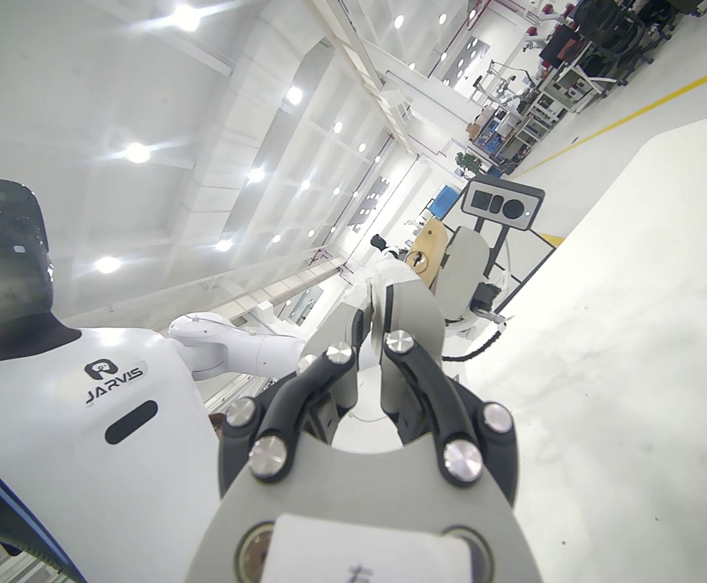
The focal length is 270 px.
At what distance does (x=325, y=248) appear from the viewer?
697.3cm

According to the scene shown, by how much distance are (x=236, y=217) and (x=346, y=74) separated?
123.57 inches

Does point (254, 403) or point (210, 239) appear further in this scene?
point (210, 239)

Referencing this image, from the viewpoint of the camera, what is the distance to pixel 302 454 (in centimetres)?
5.9

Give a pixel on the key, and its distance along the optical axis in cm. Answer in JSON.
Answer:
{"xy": [374, 313], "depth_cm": 11.2}

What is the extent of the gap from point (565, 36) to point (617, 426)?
562.9 centimetres

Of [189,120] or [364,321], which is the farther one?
[189,120]

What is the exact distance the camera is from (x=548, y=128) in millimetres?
5269

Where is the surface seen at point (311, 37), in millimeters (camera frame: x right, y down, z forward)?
(-636, -3199, 3328)

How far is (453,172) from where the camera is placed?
245.91 inches

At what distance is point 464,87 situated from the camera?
6242mm

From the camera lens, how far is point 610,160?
2382mm

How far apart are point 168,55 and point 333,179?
3962mm

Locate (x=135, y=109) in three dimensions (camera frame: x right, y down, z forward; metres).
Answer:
(-2.199, -1.653, 2.375)

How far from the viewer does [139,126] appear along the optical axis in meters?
2.492

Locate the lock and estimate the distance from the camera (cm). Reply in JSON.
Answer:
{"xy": [430, 245], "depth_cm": 17.1}

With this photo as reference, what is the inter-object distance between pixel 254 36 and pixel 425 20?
13.516ft

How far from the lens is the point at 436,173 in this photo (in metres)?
6.338

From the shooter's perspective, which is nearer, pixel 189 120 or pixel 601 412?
pixel 601 412
